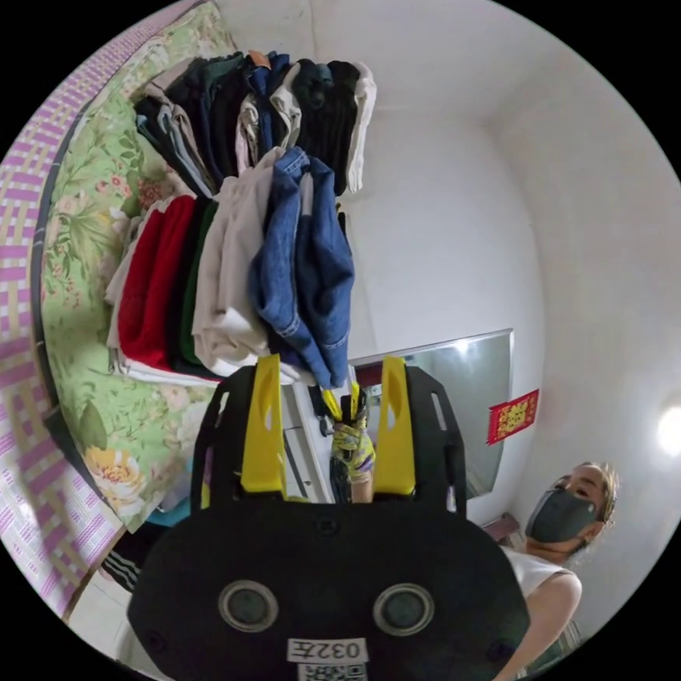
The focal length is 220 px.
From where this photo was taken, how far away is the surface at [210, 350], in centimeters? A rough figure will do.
17 centimeters
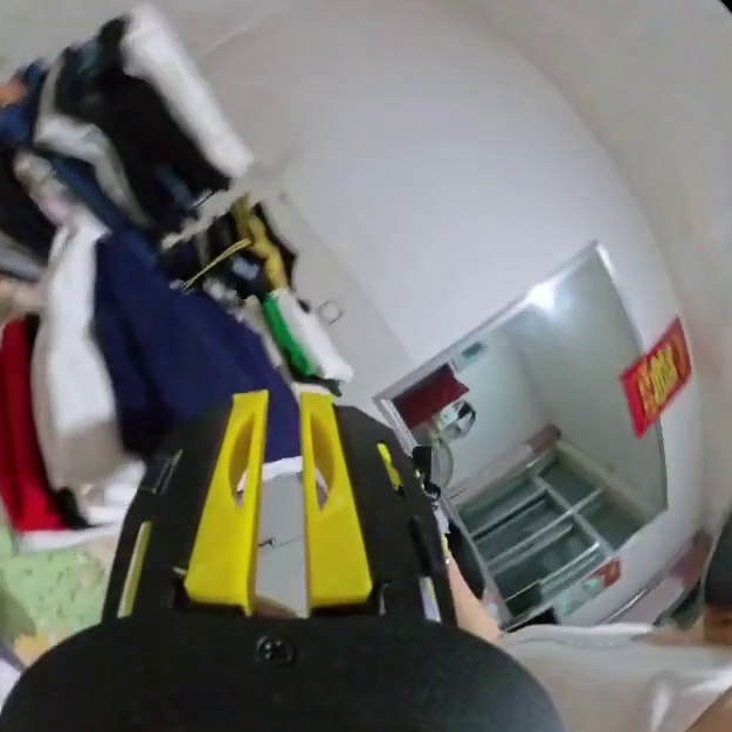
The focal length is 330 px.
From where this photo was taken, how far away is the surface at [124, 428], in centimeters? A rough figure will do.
18 centimeters
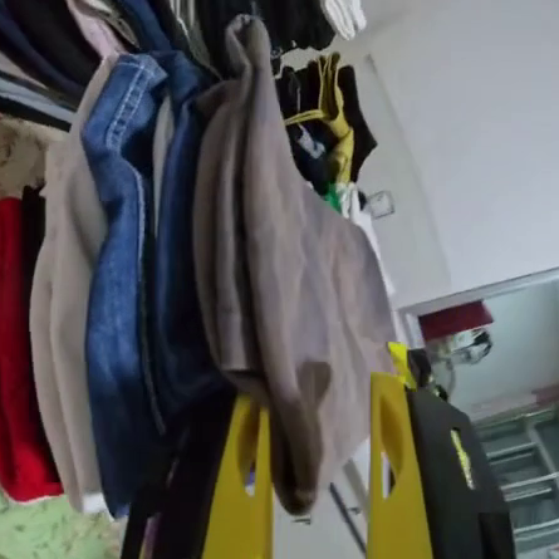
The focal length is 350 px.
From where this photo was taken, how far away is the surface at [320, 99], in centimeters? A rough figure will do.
70 centimeters
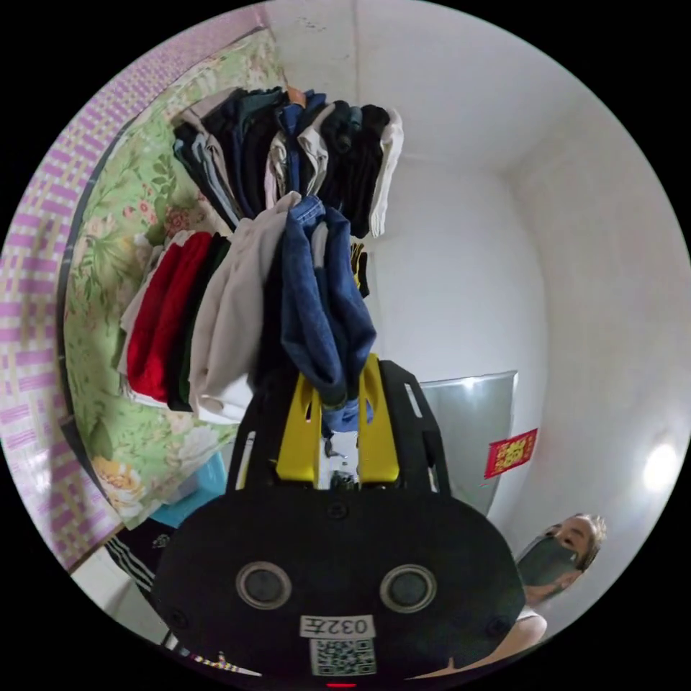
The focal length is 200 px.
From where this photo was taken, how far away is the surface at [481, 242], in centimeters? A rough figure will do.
142 centimeters
